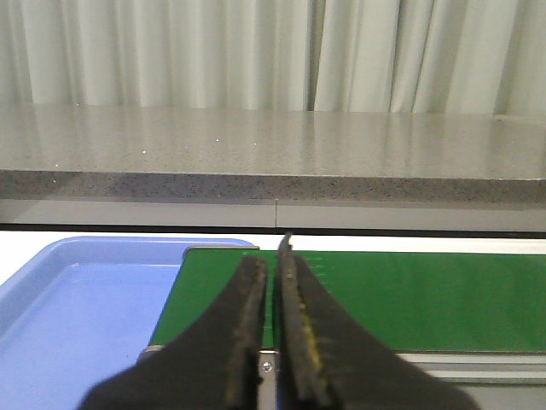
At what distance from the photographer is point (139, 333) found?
1.357 ft

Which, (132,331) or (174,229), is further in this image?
(174,229)

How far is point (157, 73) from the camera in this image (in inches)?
41.25

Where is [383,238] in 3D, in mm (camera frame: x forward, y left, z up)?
(616, -161, -75)

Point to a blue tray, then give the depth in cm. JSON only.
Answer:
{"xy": [77, 316], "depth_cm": 43.6}

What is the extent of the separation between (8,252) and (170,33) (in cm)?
66.3

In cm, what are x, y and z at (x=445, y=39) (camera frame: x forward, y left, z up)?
(103.0, -41.8, 35.9)

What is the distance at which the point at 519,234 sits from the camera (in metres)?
0.615

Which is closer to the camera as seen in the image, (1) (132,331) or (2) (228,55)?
(1) (132,331)

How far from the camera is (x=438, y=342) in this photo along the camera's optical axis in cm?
31.0

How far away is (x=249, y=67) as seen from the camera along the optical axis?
1035mm

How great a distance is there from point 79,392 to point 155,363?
0.346m

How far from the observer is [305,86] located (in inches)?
42.34

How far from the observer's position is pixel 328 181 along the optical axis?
0.595 m

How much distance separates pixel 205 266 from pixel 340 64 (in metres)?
0.795

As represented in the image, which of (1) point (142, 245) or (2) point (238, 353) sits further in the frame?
(1) point (142, 245)

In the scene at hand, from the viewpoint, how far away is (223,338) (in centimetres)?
7.1

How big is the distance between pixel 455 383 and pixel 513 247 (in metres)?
0.339
